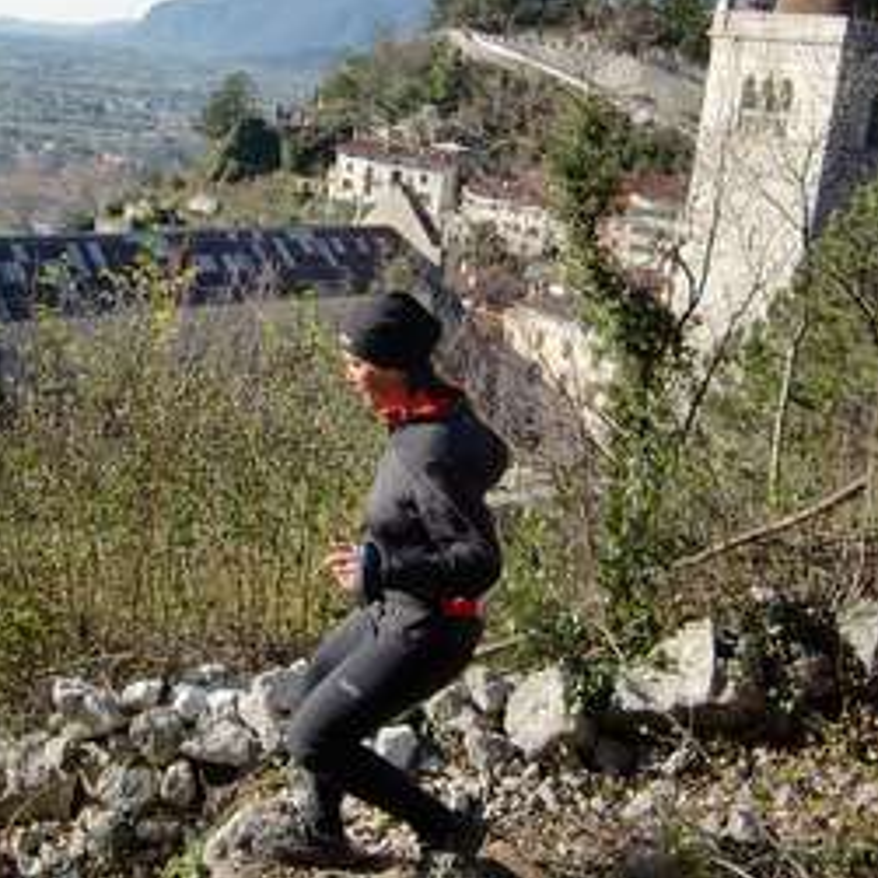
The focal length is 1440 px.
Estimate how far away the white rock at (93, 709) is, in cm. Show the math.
Opposite edges: (54, 709), (122, 709)
Real span ≈ 23.8 cm
Span in pixels = 122 − 54 = 68 px
Depth = focal length × real span / span in pixels = 1440 × 23.8 / 68 = 504.0 cm
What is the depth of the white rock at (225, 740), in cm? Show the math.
Opposite edges: (181, 742), (260, 754)
Real span ≈ 25.9 cm
Span in pixels = √((260 − 181)² + (754 − 742)²) = 80 px
Depth = focal length × real span / span in pixels = 1440 × 25.9 / 80 = 466.2 cm
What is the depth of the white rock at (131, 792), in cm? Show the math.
Opposite edges: (96, 790), (158, 790)
Real span ≈ 20.0 cm
Span in pixels = 158 − 96 = 62 px
Depth = focal length × real span / span in pixels = 1440 × 20.0 / 62 = 464.5 cm
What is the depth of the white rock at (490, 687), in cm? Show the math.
Opposite edges: (461, 678), (508, 698)
Real span ≈ 17.5 cm
Span in pixels = √((508 − 461)² + (698 − 678)²) = 51 px
Depth = focal length × real span / span in pixels = 1440 × 17.5 / 51 = 494.1 cm
